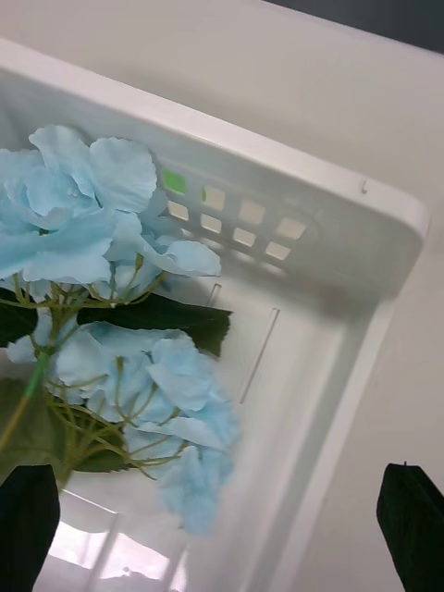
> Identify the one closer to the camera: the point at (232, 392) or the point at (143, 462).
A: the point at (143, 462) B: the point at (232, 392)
A
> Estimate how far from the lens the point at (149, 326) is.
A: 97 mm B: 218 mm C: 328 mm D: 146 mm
B
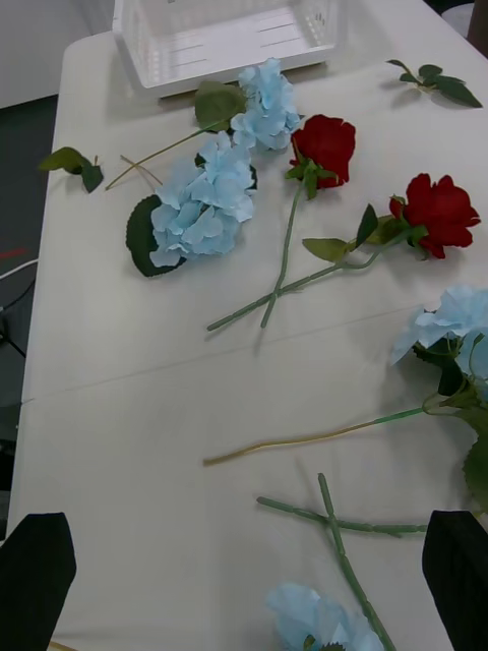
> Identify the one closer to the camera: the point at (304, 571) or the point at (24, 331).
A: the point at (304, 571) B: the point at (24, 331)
A
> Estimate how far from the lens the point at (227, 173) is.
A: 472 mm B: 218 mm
A
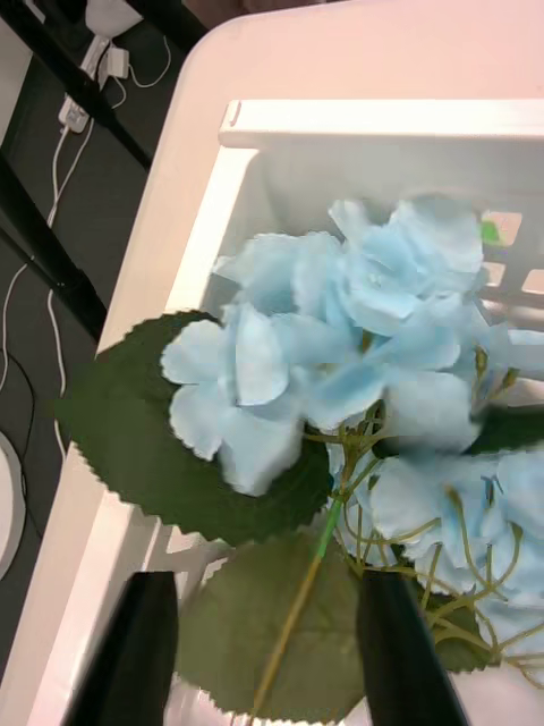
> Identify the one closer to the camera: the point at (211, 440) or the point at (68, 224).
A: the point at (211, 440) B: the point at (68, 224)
A
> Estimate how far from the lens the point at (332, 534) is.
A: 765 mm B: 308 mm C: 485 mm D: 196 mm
D
